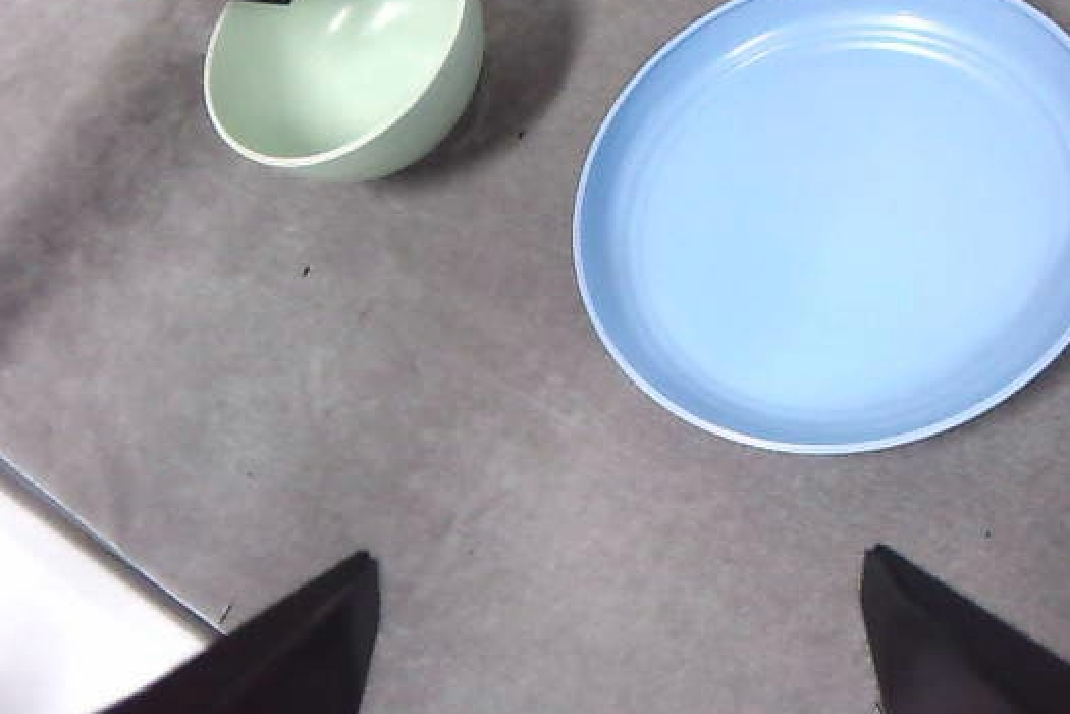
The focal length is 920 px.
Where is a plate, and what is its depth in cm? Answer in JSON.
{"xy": [852, 209], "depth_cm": 35.8}
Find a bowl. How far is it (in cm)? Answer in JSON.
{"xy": [349, 45], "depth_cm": 45.4}
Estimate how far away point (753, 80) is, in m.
0.387
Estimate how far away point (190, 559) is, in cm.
40.4
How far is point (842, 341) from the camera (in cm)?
34.1
